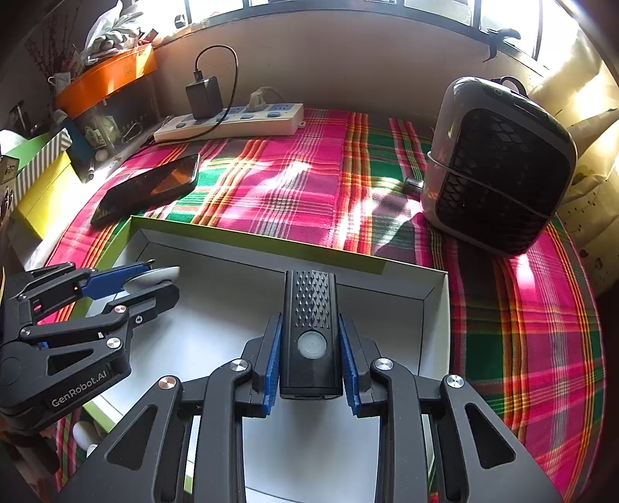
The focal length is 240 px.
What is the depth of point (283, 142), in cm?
28.0
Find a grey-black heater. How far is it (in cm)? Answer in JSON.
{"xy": [495, 166], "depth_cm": 11.2}
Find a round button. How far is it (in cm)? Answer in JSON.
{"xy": [313, 346], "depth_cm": 10.0}
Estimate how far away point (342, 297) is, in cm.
15.1
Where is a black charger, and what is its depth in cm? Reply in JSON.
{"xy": [205, 98], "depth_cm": 27.6}
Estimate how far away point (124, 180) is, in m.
0.268
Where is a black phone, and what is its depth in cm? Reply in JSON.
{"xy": [149, 188], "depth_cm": 22.7}
